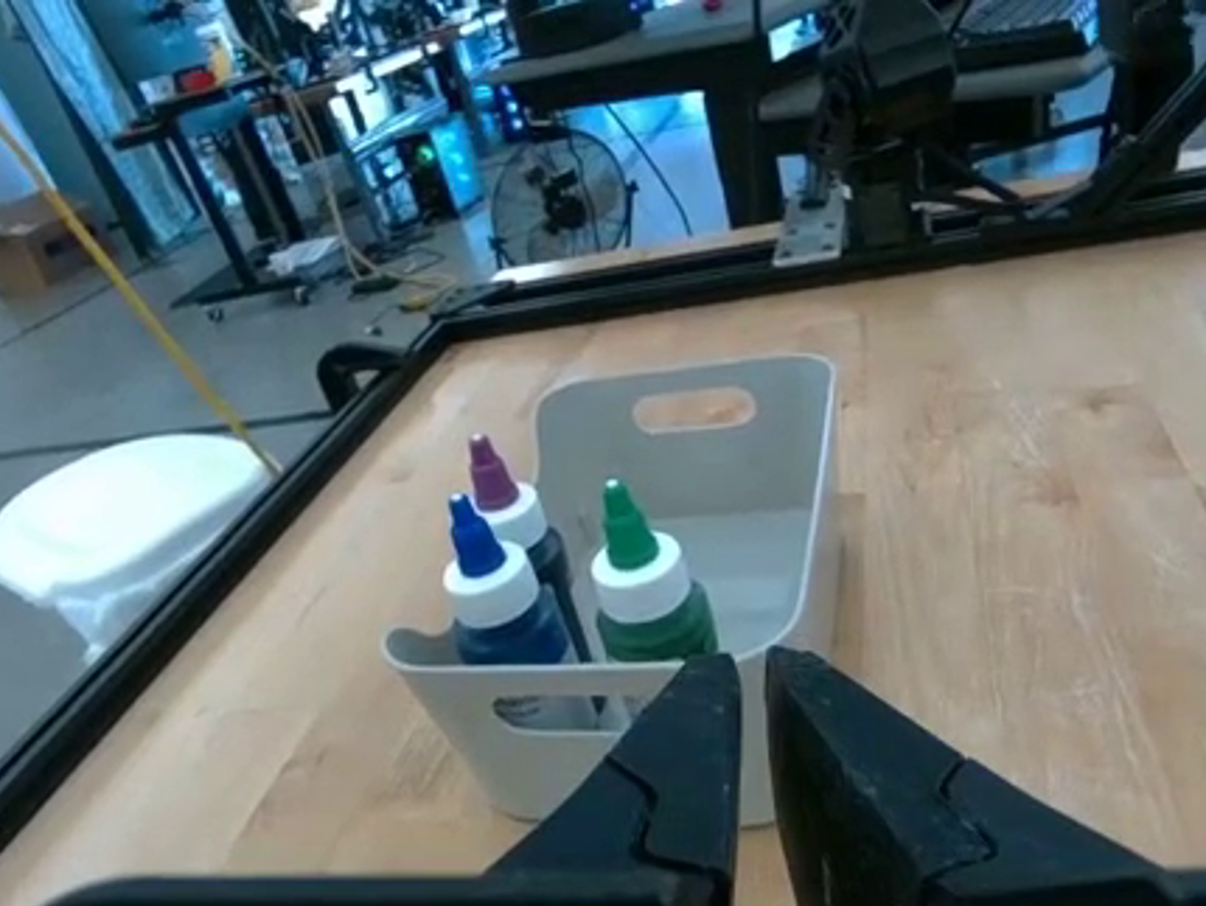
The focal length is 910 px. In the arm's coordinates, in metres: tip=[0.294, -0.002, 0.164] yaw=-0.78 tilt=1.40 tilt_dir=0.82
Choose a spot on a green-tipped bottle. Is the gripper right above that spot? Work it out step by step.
Green-tipped bottle: at (654, 621)
Where the gripper would land: below the image
Error right in the image ≈ -0.029 m
Error up in the image ≈ 0.129 m
Image right, in the arm's axes = (cos(yaw), sin(yaw)) = (cos(-0.78), sin(-0.78)) = (0.711, -0.703)
Image up, in the arm's axes = (-sin(yaw), cos(yaw)) = (0.703, 0.711)
Move = error right × image right + error up × image up = -0.029 × (0.711, -0.703) + 0.129 × (0.703, 0.711) = (0.070, 0.112) m
New position = tip + move = (0.294, -0.002) + (0.070, 0.112) = (0.364, 0.110) m
Length of the move = √(0.070² + 0.112²) = 0.132 m
Lined up (within 0.02 m)? 0.132 ≥ 0.02, so no
